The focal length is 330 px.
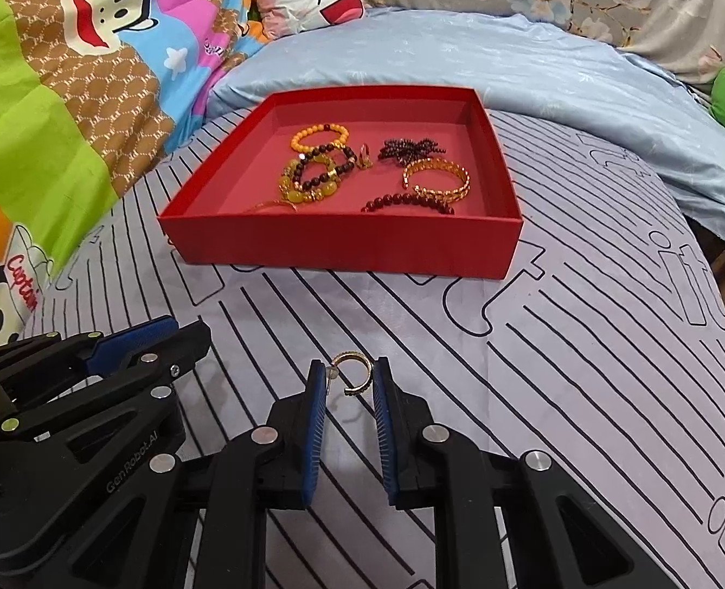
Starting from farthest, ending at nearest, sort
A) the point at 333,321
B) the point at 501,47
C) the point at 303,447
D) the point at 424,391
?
the point at 501,47 → the point at 333,321 → the point at 424,391 → the point at 303,447

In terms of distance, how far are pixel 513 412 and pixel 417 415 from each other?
0.323 feet

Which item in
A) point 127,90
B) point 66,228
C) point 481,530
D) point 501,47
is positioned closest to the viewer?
point 481,530

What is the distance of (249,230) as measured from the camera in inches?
8.01

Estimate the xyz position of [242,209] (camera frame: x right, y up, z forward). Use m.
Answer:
(-0.107, 0.075, 0.279)

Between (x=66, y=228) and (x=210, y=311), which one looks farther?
(x=66, y=228)

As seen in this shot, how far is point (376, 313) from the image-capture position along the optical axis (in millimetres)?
204

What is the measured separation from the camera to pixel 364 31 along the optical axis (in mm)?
640

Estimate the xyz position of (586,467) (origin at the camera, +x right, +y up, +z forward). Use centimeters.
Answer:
(11.9, -9.1, 13.1)

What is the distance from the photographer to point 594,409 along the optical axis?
148 mm

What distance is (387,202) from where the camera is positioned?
0.260 meters

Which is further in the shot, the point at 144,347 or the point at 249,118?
the point at 249,118

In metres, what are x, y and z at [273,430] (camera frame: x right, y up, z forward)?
(-0.022, -0.034, 0.077)

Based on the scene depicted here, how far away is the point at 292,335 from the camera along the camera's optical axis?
20.0 centimetres

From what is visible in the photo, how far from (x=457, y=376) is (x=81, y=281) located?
34.8 centimetres

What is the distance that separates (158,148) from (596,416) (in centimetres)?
56.6

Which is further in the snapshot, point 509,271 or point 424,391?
point 509,271

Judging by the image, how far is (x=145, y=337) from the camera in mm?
138

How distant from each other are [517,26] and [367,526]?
1.167 meters

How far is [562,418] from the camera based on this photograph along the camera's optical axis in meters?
0.150

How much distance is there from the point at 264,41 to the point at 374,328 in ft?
2.857

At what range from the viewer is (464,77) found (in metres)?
0.384

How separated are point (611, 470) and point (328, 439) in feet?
0.518
